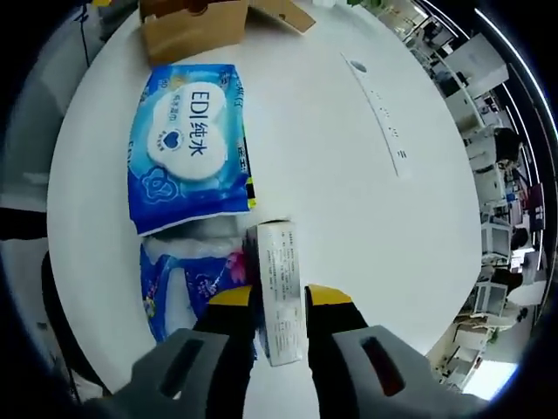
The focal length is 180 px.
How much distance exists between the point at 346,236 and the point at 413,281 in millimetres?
172

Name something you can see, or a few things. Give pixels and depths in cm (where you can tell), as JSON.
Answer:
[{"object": "table", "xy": [349, 201], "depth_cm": 21.3}, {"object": "wipes pack", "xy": [190, 145], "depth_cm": 13.5}, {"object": "round cap", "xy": [358, 66], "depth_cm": 27.9}, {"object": "small white printed carton", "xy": [281, 292], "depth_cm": 11.6}, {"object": "shoe box", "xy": [196, 22]}]

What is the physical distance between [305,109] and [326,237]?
0.165m

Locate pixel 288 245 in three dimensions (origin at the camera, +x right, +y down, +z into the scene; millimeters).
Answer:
(6, 26, 122)

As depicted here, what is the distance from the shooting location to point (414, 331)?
21.9 cm

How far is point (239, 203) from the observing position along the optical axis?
0.457 ft

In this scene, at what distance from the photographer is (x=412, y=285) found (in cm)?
22.7

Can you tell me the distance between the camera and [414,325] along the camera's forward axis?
0.723 ft

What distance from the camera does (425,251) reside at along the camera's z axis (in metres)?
0.244

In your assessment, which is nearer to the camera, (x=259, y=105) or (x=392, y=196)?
(x=259, y=105)

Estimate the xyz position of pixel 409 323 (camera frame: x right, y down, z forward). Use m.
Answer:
(0.232, 0.210, 0.217)

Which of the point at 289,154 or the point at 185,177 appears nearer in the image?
the point at 185,177

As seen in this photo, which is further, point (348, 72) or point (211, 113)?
point (348, 72)

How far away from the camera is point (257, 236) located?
11.8cm

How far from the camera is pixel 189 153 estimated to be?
0.134 m

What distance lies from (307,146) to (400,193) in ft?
0.546

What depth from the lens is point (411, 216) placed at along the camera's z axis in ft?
0.793

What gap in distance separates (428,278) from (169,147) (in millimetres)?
429
